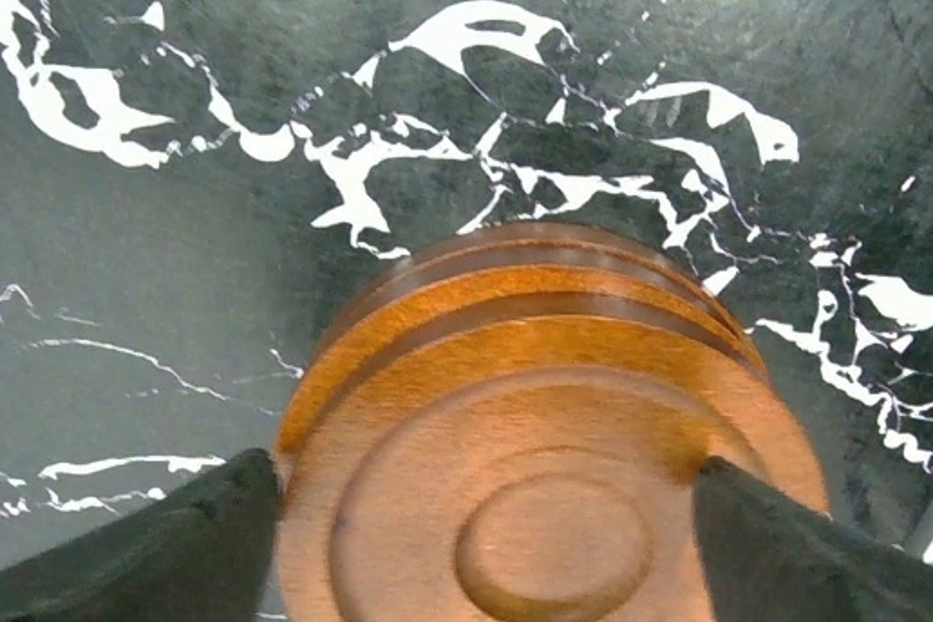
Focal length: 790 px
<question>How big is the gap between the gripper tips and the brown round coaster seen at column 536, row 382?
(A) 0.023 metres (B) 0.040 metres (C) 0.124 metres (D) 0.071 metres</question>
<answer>(A) 0.023 metres</answer>
